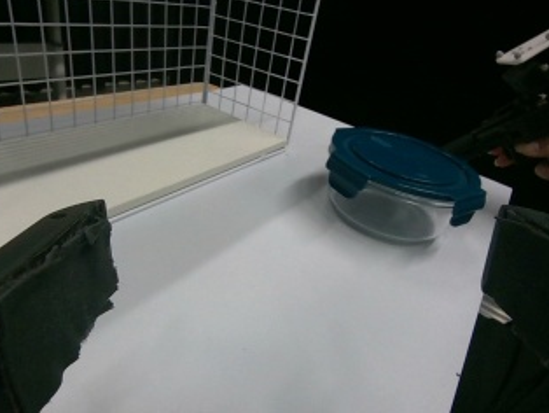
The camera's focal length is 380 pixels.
Prompt: With the gripper camera view in mind, would the container at x=408, y=191 be wider than 90 mm?
Response: Yes

Prompt: Say right or left: which way should the container at x=408, y=191 move to be centred horizontally in this photo?
Response: left

Prompt: To move the dark teal clip-on lid at x=378, y=156 onto the spot where the container at x=408, y=191 is, which way and how far in camera left/right, up/down and forward/back? Give it in millimeters. Positive means right and up and forward.
Response: +13, -34, -38

